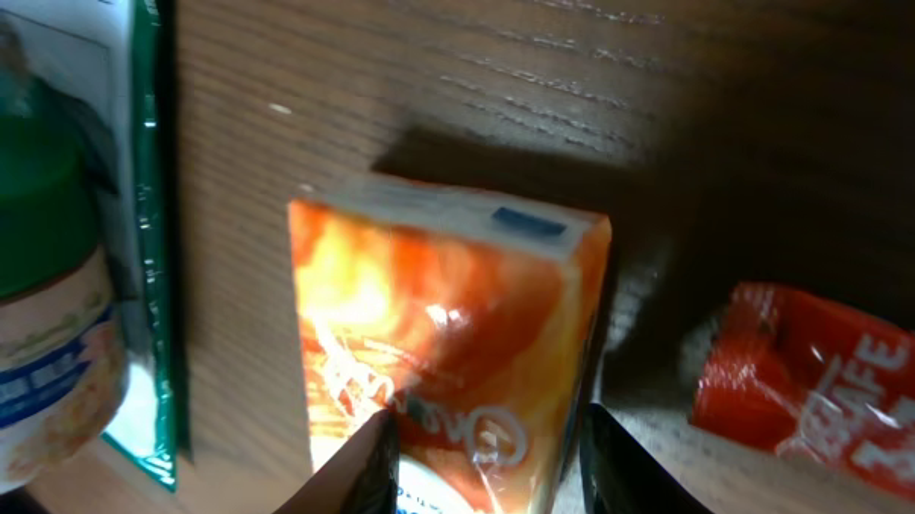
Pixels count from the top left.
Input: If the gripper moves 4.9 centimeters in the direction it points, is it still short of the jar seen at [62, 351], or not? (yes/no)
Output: no
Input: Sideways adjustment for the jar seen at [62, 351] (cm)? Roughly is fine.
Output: left 11 centimeters
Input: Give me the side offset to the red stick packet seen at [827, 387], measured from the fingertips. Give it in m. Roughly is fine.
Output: right 0.05 meters
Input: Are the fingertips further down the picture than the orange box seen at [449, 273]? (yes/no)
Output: yes
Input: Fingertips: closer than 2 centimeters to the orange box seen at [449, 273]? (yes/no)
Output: no
